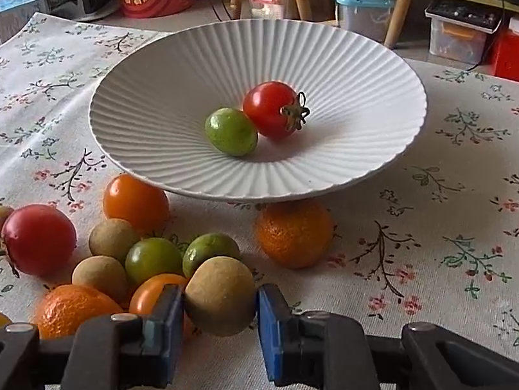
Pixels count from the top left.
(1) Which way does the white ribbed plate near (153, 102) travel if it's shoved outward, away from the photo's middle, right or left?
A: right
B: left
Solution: B
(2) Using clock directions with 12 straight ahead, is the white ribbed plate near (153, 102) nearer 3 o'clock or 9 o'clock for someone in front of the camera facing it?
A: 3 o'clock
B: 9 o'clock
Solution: A
